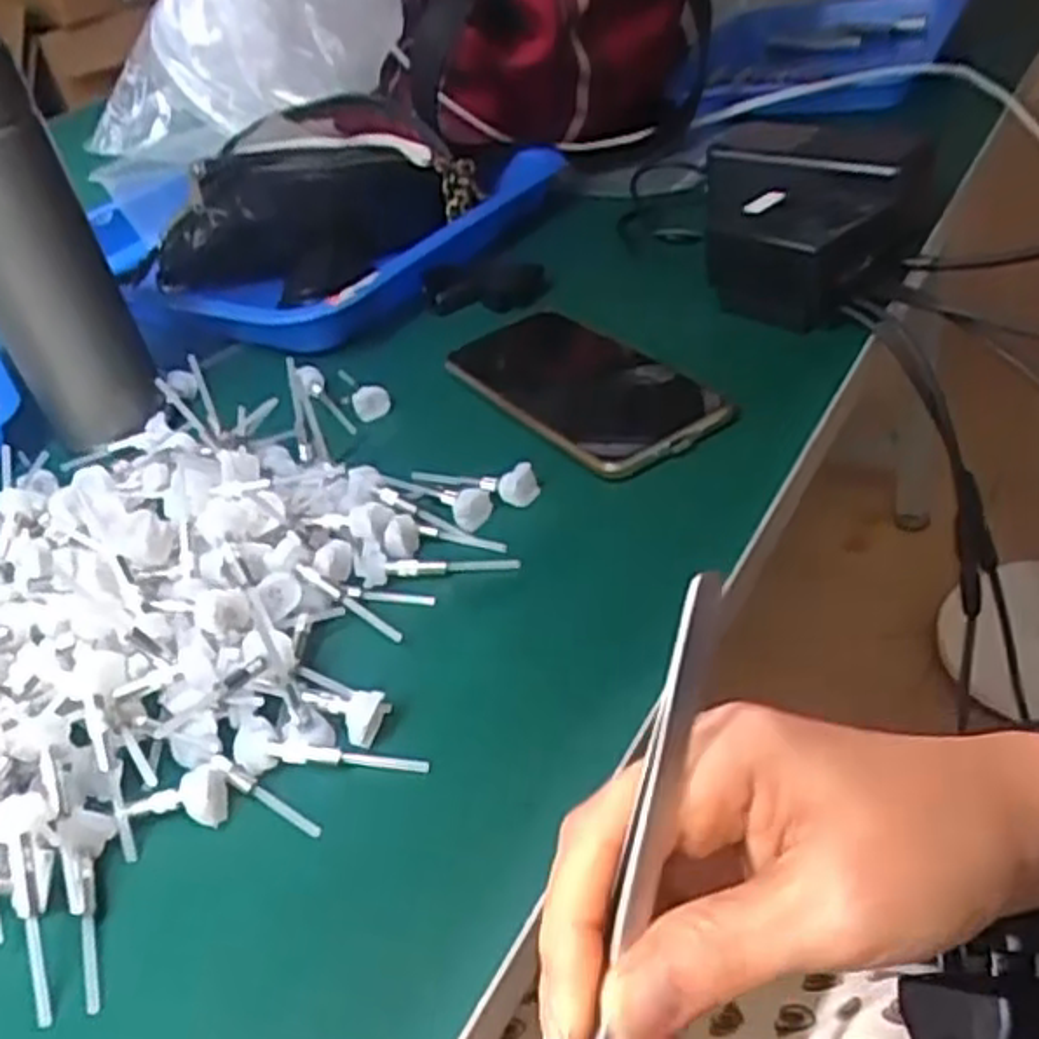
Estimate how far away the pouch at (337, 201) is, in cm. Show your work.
Edges: (164, 289), (423, 121)
Real size ≈ 21.1 cm
Apparent size = √((423 - 164)² + (289 - 121)²) = 309 px
Focal length ≈ 1010 px
Depth = focal length · real size / apparent size = 1010 · 21.1 / 309 = 69.0 cm
